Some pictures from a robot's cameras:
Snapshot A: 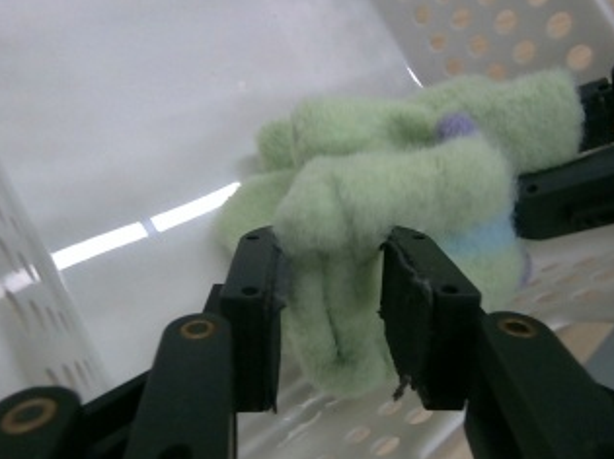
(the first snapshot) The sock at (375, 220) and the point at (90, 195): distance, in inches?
3.9 in

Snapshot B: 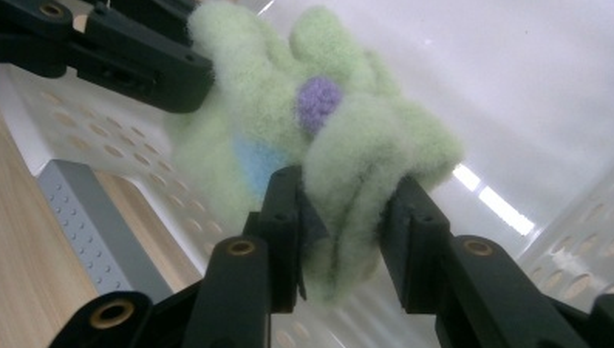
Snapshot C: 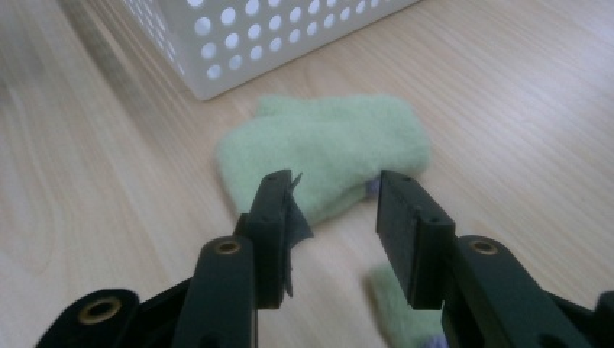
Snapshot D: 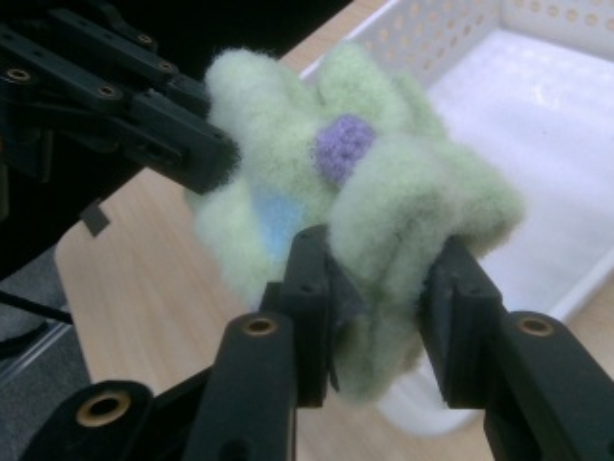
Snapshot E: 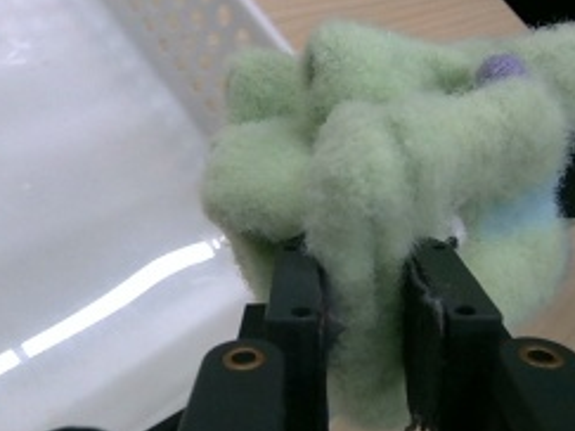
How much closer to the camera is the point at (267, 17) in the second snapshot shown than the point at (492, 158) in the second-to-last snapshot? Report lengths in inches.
2.9 in

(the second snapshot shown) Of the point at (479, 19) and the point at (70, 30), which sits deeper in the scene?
The point at (479, 19)

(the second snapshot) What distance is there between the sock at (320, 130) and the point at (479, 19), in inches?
5.0 in

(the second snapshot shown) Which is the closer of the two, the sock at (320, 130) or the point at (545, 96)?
The sock at (320, 130)

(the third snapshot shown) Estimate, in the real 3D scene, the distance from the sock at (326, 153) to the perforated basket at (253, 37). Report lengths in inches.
3.8 in

